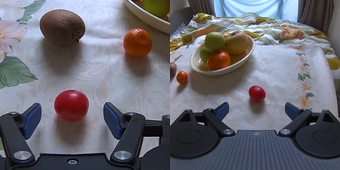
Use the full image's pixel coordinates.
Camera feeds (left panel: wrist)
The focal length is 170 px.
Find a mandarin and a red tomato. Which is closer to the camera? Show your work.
Mandarin: pixel (137, 43), depth ≈ 18.9 cm
Red tomato: pixel (71, 105), depth ≈ 15.2 cm
Compare the depths: 15.2 < 18.9
Closer: red tomato
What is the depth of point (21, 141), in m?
0.072
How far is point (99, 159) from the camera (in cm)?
6.1
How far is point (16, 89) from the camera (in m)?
0.188
